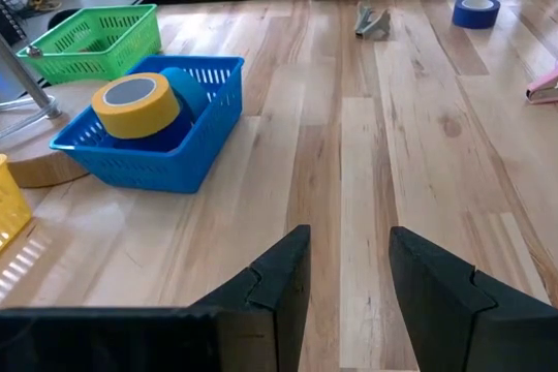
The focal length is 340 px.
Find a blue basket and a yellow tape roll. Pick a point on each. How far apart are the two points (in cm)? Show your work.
Blue basket: at (172, 171), depth ≈ 26.8 cm
Yellow tape roll: at (134, 104), depth ≈ 26.4 cm
Difference in the image plane ≈ 5.9 cm
Depth difference = 26.8 − 26.4 = 0.4 cm
Total distance = √(difference in the image plane² + depth difference²) = √(5.9² + 0.4²) = 5.9 cm
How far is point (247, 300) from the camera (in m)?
0.06
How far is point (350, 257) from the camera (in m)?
0.24
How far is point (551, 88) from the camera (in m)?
0.35
